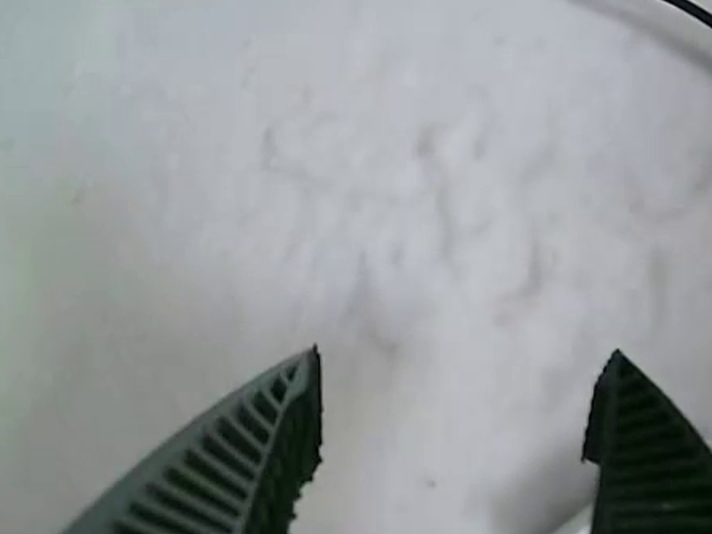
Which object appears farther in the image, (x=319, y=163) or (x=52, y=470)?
(x=319, y=163)

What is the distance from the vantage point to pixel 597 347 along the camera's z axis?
0.625 ft

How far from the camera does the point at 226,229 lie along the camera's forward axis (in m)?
0.220

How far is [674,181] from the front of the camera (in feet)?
0.674

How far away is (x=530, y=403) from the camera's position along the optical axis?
0.187 meters

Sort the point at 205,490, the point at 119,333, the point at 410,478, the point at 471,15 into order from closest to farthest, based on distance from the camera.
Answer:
1. the point at 205,490
2. the point at 410,478
3. the point at 119,333
4. the point at 471,15

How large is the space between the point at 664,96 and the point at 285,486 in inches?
6.85

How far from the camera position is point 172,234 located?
22.2 centimetres

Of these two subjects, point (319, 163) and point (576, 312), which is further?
point (319, 163)

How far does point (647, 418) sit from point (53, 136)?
0.680 feet

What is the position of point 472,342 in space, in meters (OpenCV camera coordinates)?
(0.032, 0.020, 0.196)

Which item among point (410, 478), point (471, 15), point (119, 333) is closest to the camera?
point (410, 478)

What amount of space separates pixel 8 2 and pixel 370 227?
0.170 m

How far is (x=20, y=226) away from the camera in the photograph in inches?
9.06

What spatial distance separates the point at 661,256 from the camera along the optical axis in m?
0.197

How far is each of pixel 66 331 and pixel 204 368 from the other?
1.74 inches

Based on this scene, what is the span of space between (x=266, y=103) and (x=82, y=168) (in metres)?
0.063

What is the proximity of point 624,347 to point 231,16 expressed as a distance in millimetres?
170

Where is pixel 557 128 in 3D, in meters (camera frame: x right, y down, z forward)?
(0.061, -0.042, 0.217)

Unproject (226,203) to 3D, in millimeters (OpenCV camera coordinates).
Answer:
(-40, -20, 223)

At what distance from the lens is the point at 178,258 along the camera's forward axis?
0.218 m

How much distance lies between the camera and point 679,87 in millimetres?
217

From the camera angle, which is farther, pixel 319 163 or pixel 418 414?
pixel 319 163
